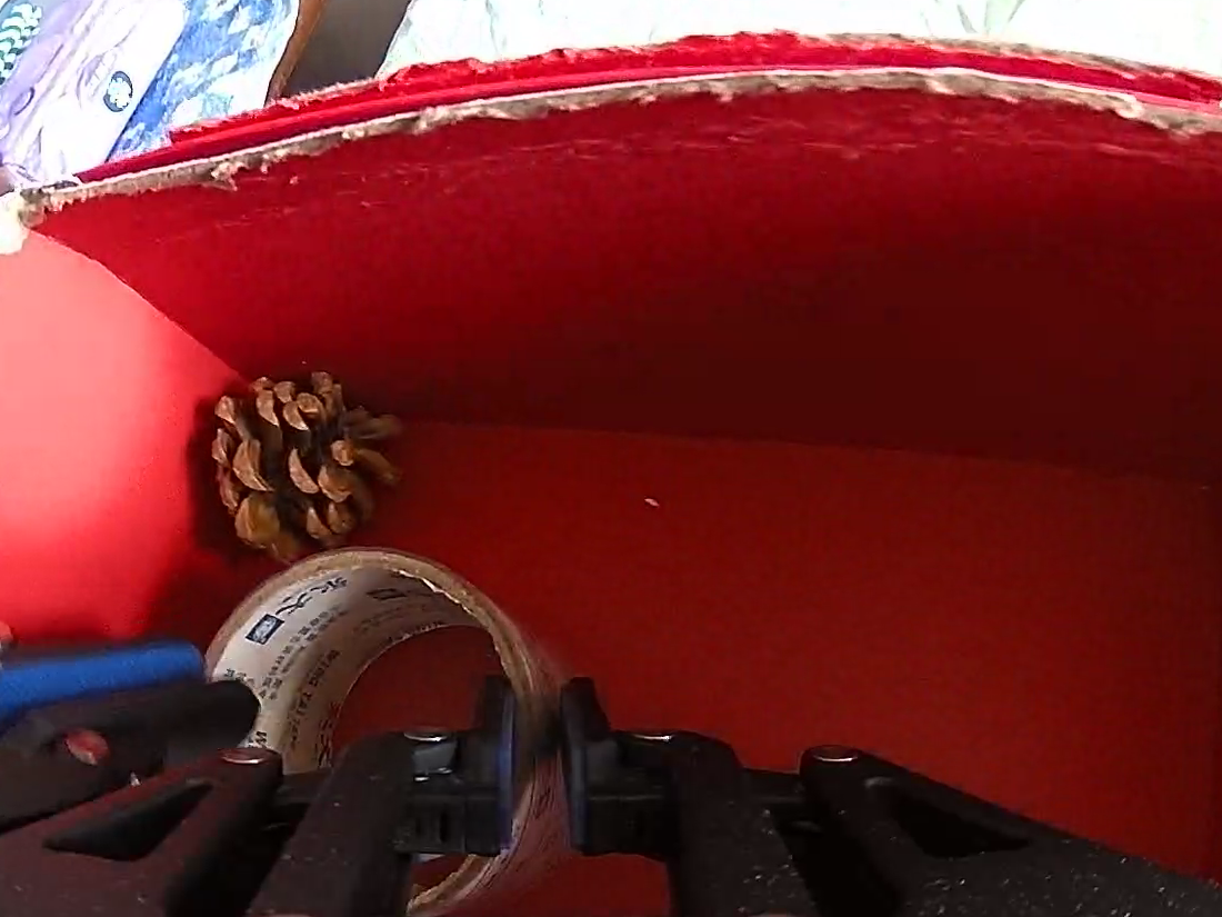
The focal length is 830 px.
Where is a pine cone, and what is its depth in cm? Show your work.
Pixel: (299, 459)
Edge pixels: (214, 482), (381, 449)
Apparent span = sqrt((381 - 214)^2 + (482 - 449)^2) = 170 px
Physical span: about 4.7 cm
Depth = focal length * physical span / apparent span = 830 * 4.7 / 170 = 22.9 cm
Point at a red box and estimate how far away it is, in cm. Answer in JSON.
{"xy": [760, 306], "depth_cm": 15.7}
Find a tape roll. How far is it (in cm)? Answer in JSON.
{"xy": [361, 625], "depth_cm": 18.1}
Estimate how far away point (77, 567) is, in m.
0.19
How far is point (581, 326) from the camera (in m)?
0.18
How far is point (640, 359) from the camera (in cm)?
18.7
